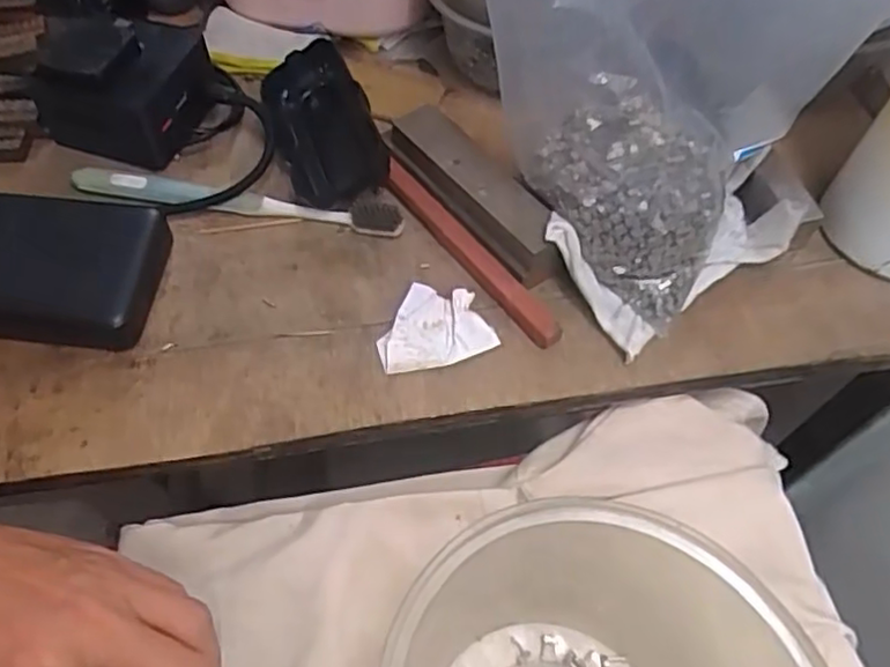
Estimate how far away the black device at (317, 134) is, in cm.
41.0
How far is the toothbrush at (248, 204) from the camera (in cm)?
39.4
